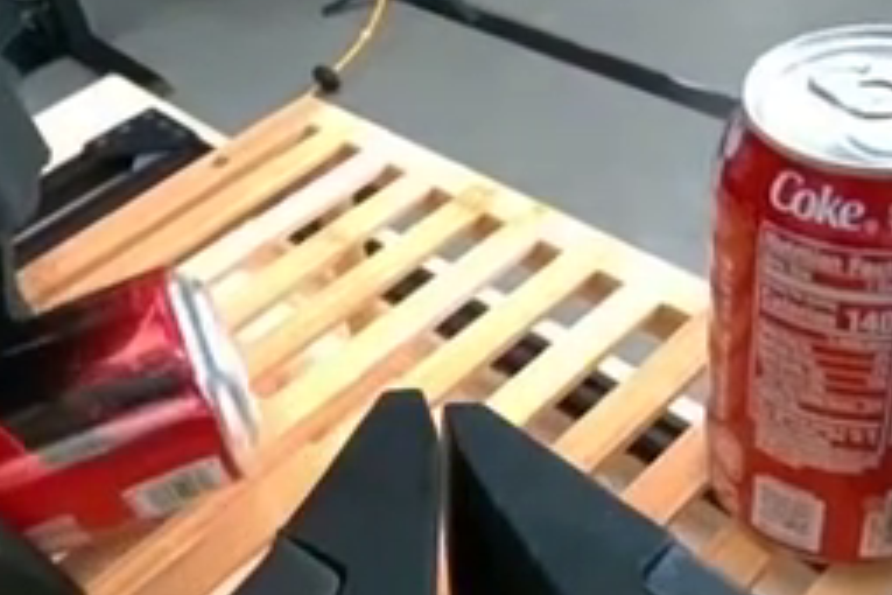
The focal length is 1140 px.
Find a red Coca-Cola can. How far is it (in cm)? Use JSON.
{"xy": [96, 421], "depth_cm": 30.5}
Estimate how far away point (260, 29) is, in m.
2.746
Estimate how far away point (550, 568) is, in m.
0.071
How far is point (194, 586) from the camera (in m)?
0.321
